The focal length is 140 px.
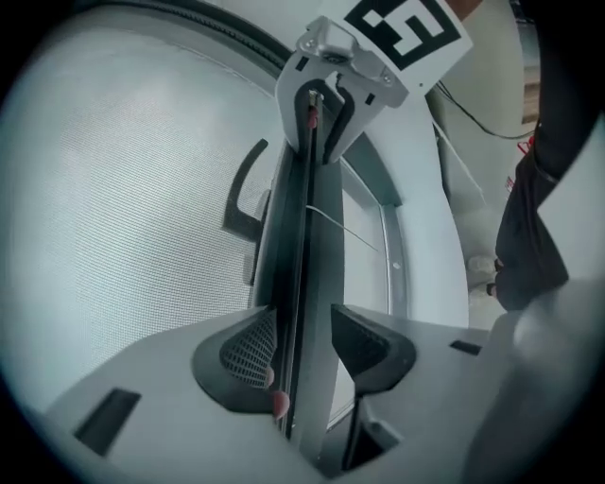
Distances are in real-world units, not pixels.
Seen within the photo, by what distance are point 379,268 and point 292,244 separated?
1.958 ft

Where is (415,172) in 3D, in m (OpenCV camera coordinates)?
(0.526, -0.317, 0.533)

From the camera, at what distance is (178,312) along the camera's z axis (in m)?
0.110

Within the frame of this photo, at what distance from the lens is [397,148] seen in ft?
1.486

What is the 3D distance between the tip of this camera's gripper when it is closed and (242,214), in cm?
12.4

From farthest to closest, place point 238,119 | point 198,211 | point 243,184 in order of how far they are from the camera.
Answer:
point 238,119 > point 243,184 > point 198,211

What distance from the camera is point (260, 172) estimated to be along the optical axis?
0.197m

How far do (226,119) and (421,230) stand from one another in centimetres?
89.8

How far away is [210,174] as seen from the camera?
0.528 ft

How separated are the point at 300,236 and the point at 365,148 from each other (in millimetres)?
552

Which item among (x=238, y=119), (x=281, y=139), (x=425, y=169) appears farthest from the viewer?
(x=425, y=169)

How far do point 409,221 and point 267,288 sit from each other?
0.858 metres

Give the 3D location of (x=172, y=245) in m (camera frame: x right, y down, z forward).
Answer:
(-0.139, 0.006, 0.120)

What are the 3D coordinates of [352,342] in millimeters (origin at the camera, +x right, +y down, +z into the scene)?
(27, 58, 68)

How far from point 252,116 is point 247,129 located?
50mm

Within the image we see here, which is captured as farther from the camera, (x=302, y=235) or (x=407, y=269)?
(x=407, y=269)

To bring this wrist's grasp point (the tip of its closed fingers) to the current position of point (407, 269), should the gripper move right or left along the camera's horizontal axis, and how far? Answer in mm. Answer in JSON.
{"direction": "right", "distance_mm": 529}

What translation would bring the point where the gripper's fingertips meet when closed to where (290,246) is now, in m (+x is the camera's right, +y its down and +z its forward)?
(-0.019, -0.048, 0.008)

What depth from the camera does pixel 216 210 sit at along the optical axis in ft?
0.529

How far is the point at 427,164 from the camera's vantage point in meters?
0.472

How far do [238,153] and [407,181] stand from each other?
757mm

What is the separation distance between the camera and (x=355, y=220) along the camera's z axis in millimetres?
515

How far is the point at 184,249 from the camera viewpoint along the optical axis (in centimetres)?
12.9

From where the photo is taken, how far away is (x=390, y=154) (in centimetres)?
48.5

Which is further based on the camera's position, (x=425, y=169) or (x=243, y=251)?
(x=425, y=169)

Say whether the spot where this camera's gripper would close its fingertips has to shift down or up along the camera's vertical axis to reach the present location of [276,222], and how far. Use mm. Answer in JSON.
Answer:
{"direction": "up", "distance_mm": 68}

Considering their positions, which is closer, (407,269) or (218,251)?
(218,251)
